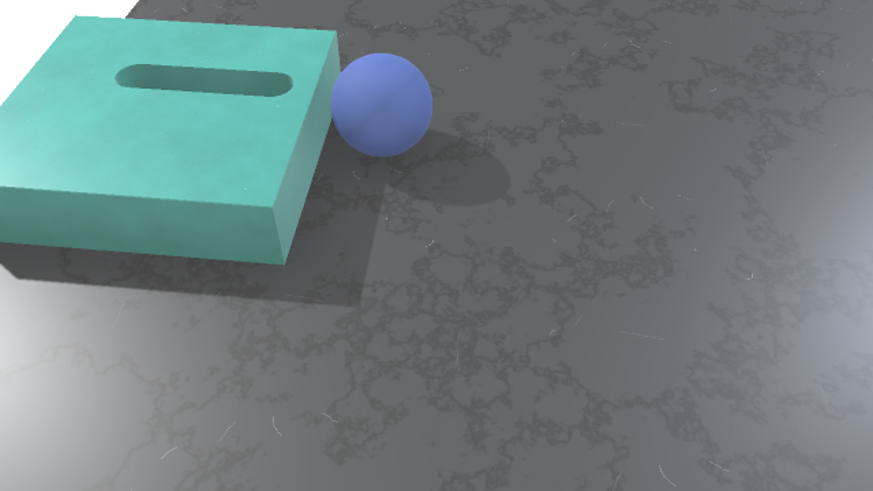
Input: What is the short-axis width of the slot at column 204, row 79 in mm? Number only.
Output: 27
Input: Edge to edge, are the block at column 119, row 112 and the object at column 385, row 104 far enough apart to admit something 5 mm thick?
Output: yep
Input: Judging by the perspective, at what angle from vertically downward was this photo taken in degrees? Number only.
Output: 43
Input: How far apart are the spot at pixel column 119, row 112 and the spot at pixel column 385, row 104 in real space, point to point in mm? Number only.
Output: 165
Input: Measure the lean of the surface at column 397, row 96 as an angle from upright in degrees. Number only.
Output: 43
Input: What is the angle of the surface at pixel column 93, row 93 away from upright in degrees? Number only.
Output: 90
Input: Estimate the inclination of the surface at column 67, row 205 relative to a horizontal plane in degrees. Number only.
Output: 90
